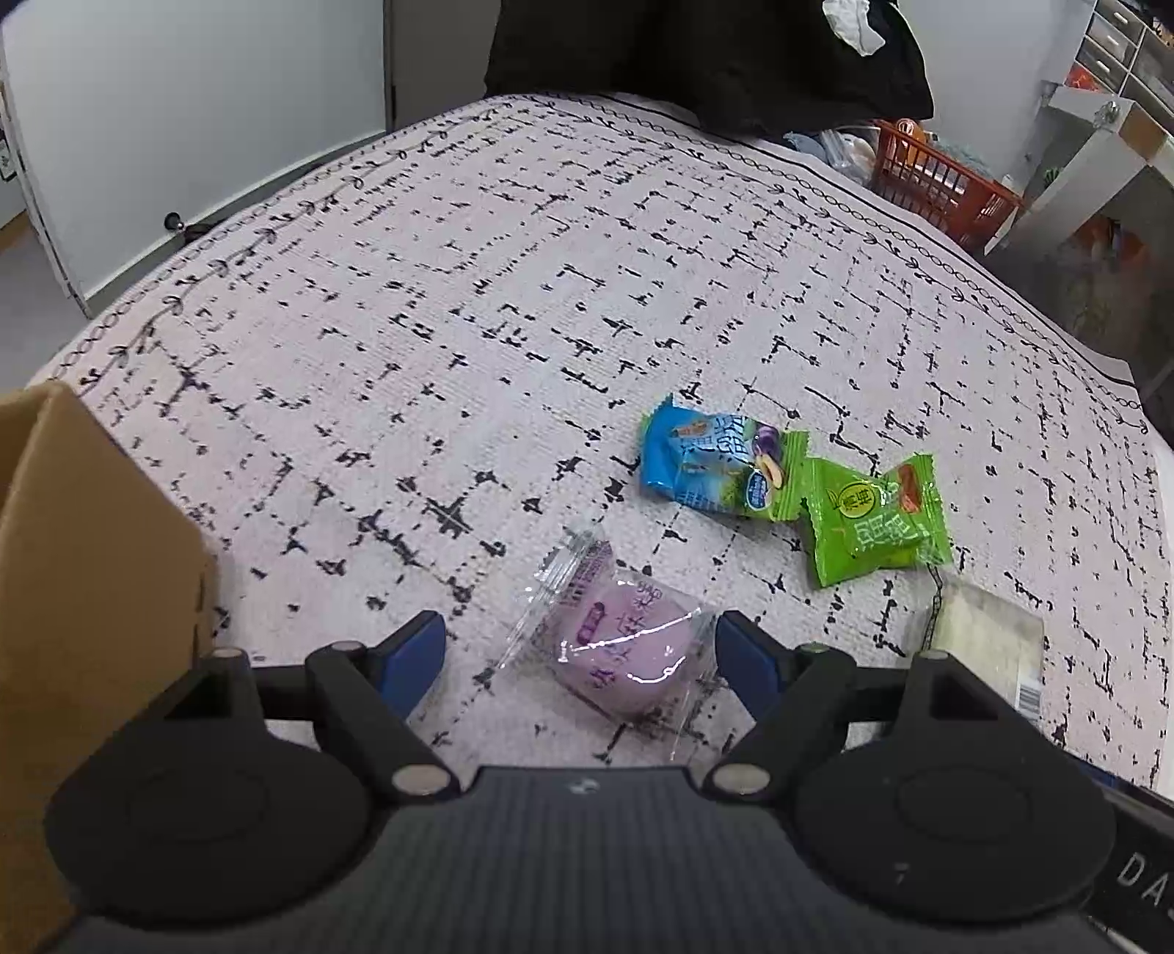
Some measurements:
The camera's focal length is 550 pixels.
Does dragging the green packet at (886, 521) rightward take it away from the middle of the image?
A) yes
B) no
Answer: A) yes
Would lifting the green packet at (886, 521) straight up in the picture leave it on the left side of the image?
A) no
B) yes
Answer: A) no
